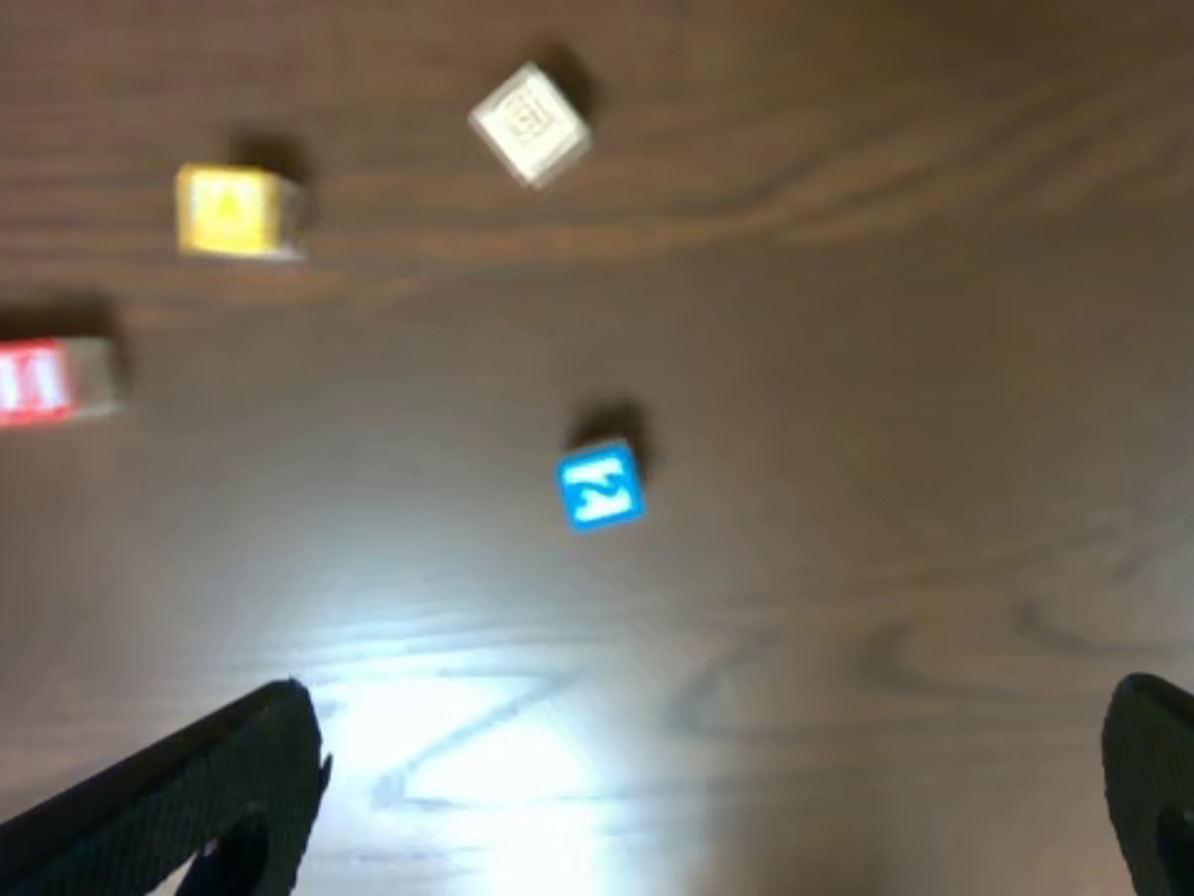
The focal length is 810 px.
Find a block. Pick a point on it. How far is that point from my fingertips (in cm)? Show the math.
Where the fingertips would meet: pixel (697, 741), depth: about 9.5 cm
Block: pixel (526, 120), depth: about 31.0 cm
Forward = object depth - fingertip depth = 31.0 - 9.5 = 21.5 cm
Right of the fingertips: about -6.6 cm
Down from the fingertips: about -16.0 cm
Distance = sqrt(forward^2 + right^2 + down^2) = sqrt(21.5^2 + (-6.6)^2 + (-16.0)^2) = 27.6 cm
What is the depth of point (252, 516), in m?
0.350
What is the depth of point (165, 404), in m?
0.341
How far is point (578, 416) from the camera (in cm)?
35.7
